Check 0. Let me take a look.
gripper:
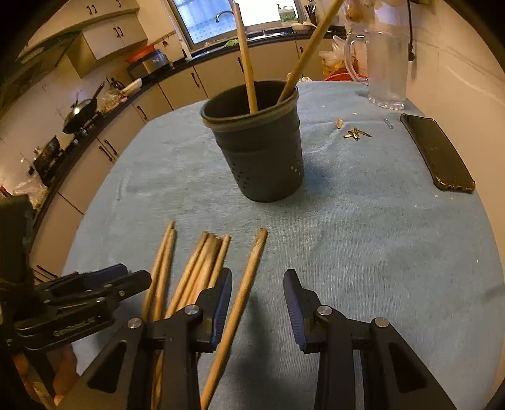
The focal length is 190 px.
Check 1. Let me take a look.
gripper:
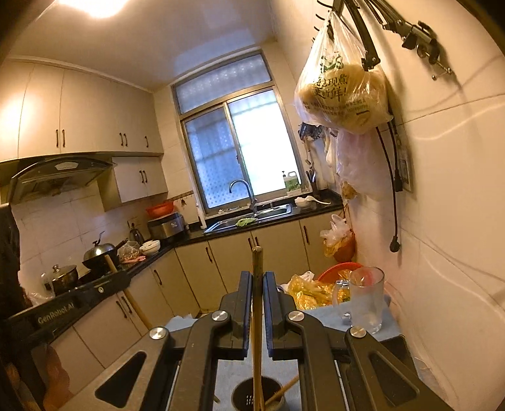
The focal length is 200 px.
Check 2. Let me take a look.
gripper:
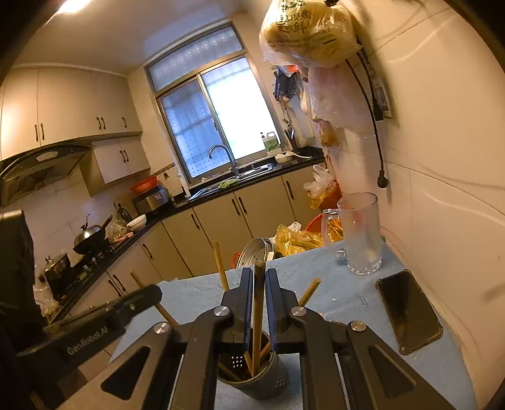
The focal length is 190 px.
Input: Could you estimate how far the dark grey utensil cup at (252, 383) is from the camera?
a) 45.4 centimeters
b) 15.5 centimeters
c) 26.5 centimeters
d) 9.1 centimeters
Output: b
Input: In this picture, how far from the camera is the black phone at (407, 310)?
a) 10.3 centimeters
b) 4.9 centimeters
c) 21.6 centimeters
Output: c
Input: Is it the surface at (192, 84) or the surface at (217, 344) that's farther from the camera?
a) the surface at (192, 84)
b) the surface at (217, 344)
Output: a
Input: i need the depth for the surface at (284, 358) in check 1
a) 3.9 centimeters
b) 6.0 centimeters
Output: b
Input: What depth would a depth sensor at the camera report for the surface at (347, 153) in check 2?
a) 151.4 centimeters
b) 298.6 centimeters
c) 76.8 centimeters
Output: c
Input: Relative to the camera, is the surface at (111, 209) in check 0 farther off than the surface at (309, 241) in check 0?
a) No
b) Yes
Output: b
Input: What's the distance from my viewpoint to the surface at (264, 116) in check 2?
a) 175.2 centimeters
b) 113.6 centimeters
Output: a
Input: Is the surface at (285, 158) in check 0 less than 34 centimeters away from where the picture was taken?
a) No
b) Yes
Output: b
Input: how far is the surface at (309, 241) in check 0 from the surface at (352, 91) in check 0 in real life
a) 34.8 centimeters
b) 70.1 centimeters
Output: a
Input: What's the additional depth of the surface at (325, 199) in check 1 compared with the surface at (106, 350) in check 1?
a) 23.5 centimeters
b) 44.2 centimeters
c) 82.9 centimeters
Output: c
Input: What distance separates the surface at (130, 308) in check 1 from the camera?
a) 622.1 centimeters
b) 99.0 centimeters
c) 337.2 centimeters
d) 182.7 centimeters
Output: b
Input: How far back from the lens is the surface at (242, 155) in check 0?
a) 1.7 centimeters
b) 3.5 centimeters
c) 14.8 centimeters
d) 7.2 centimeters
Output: c
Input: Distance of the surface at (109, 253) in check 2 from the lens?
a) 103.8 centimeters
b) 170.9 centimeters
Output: a
